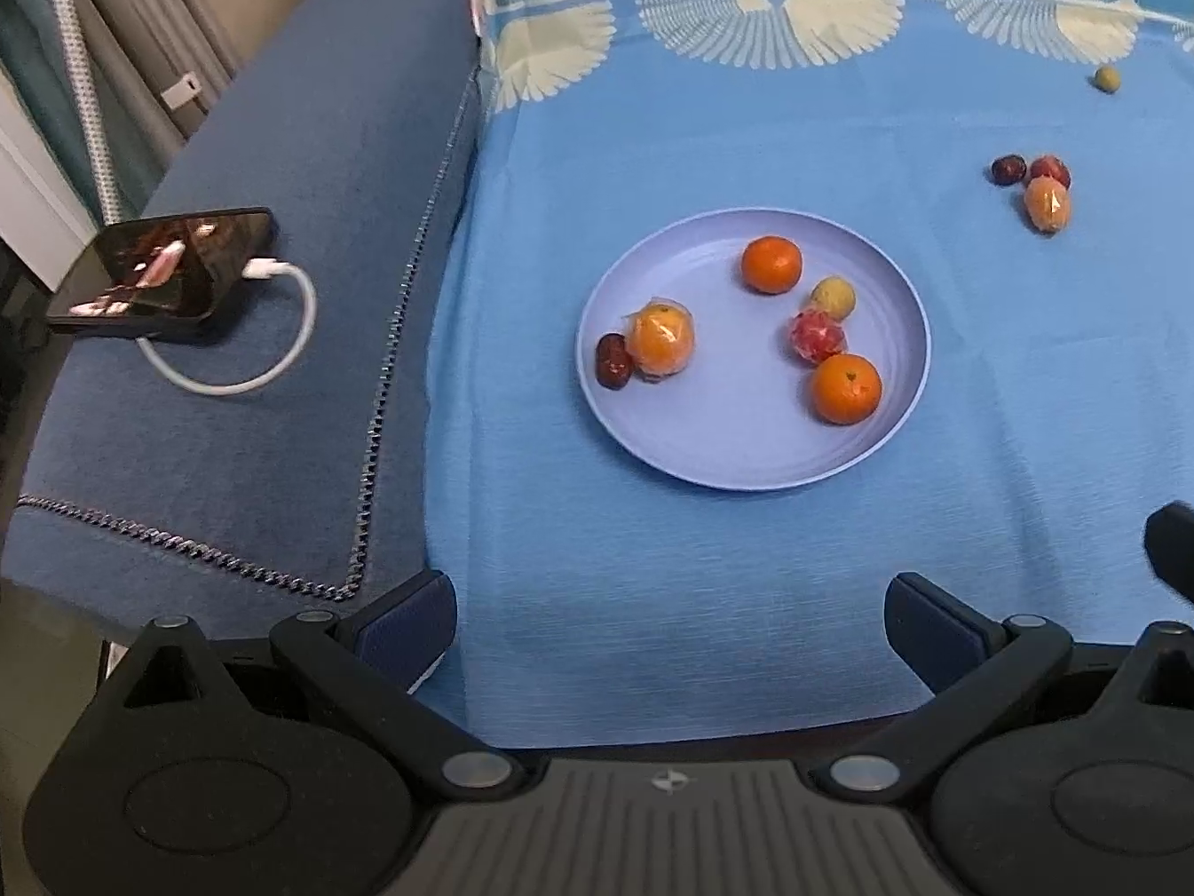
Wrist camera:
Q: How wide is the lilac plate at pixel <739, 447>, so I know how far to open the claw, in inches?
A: 7.8 inches wide.
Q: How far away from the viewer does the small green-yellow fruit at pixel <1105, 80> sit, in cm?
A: The camera is 46.7 centimetres from the small green-yellow fruit at pixel <1105, 80>.
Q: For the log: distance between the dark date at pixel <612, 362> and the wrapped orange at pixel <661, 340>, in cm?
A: Estimated: 3.1 centimetres.
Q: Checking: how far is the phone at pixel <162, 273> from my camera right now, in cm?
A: It's 25.2 centimetres away.
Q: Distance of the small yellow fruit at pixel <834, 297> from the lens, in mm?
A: Approximately 373 millimetres.
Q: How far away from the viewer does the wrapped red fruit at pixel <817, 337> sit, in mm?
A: Maybe 355 millimetres.
